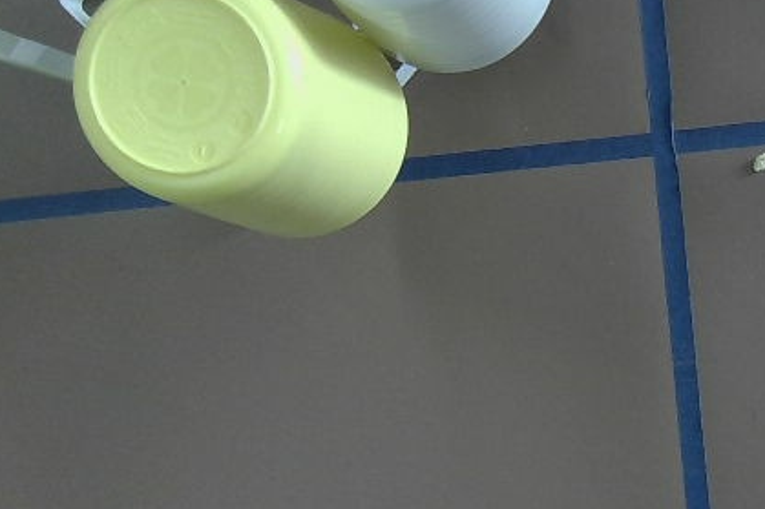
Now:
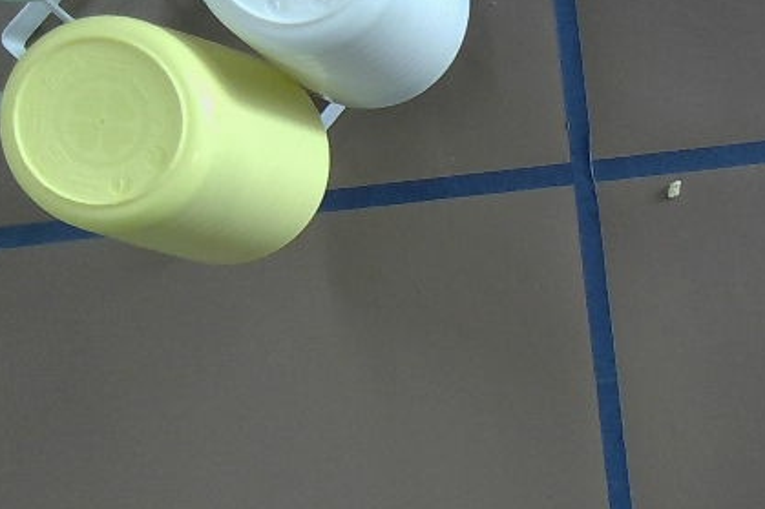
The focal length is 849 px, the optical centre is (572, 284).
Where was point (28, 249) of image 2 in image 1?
[86, 217]
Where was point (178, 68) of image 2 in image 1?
[264, 24]
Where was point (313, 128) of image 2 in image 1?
[394, 93]
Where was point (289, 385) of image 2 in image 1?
[354, 362]
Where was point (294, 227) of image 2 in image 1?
[372, 198]
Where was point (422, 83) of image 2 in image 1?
[509, 44]
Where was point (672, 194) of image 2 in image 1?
[759, 167]
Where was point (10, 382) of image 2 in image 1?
[68, 354]
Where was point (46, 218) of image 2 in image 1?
[112, 186]
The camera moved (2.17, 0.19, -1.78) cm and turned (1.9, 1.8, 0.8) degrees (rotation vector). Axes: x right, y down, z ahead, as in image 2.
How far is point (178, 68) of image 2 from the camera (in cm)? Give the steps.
Match in image 1: (264, 24)
Lens distortion: small
With the camera's turn undone = (264, 24) rotated by (-1.9, -1.8, -0.8) degrees = (233, 56)
Shift in x = 233 − 178 = 55 px
Pixels from centre = 233 − 572 = -339 px
Depth = (focal length × move right − pixels from centre × move ahead) / shift = (849 × 2.17 − (-339) × (-1.78)) / 55 = (1842.33 − 603.42) / 55 = 1238.91 / 55 = 22.5 cm
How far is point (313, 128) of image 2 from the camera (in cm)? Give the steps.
Match in image 1: (394, 93)
Lens distortion: small
With the camera's turn undone = (394, 93) rotated by (-1.9, -1.8, -0.8) degrees = (365, 124)
Shift in x = 365 − 313 = 52 px
Pixels from centre = 365 − 572 = -207 px
Depth = (focal length × move right − pixels from centre × move ahead) / shift = (849 × 2.17 − (-207) × (-1.78)) / 52 = (1842.33 − 368.46) / 52 = 1473.87 / 52 = 28.3 cm
